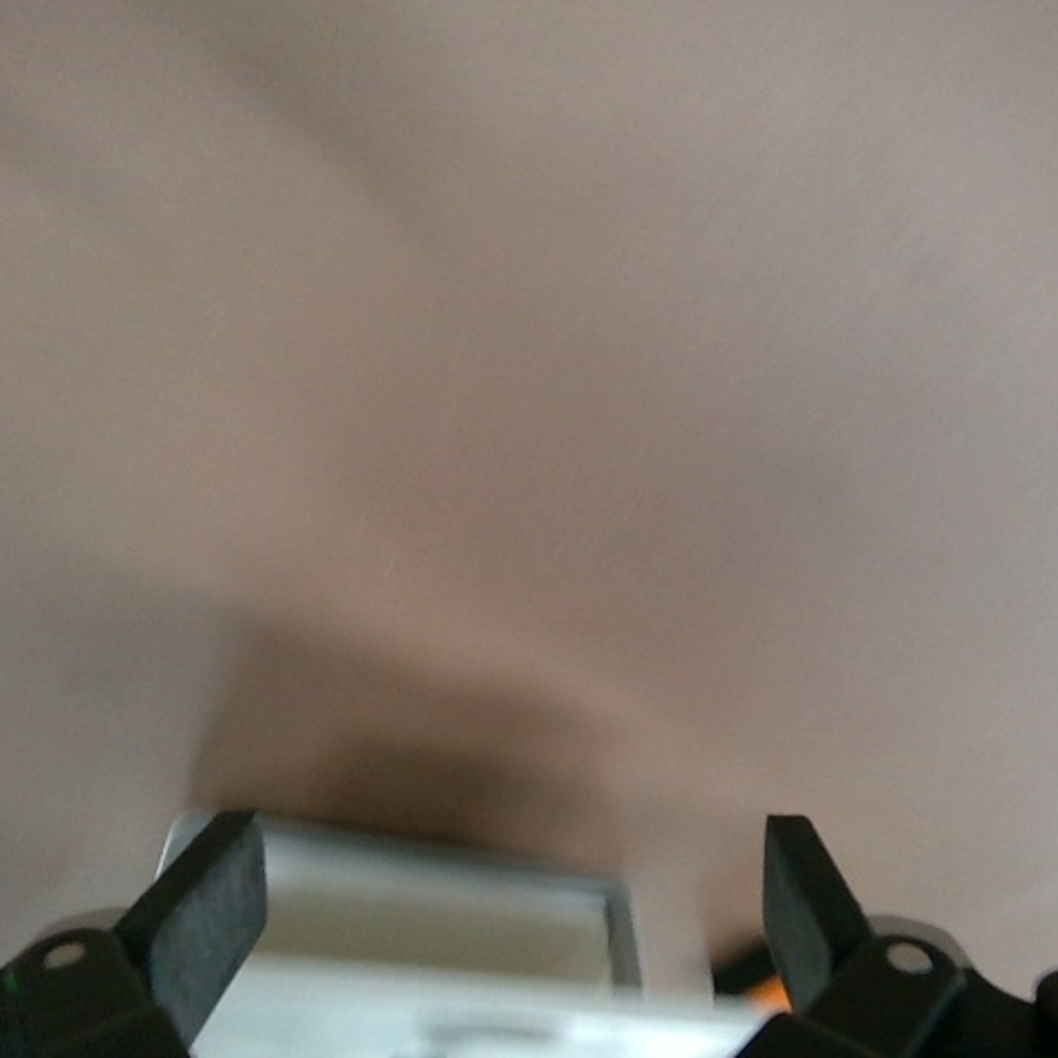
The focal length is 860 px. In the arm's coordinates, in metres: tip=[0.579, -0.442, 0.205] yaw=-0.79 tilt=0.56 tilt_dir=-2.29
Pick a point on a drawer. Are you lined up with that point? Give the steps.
Drawer: pixel (408, 926)
Where the gripper would land: (509, 372)
Error right in the image ≈ -0.086 m
Error up in the image ≈ -0.365 m
Image right, in the arm's axes = (cos(yaw), sin(yaw)) = (cos(-0.79), sin(-0.79)) = (0.704, -0.710)
Image up, in the arm's axes = (-sin(yaw), cos(yaw)) = (0.710, 0.704)
Move = error right * image right + error up * image up = -0.086 * (0.704, -0.710) + (-0.365) * (0.710, 0.704) = (-0.320, -0.196) m
Goal = tip + move = (0.579, -0.442) + (-0.320, -0.196) = (0.259, -0.638) m
Length of the move = sqrt((-0.320)^2 + (-0.196)^2) = 0.375 m
Lined up (within 0.02 m)? 0.375 >= 0.02, so no
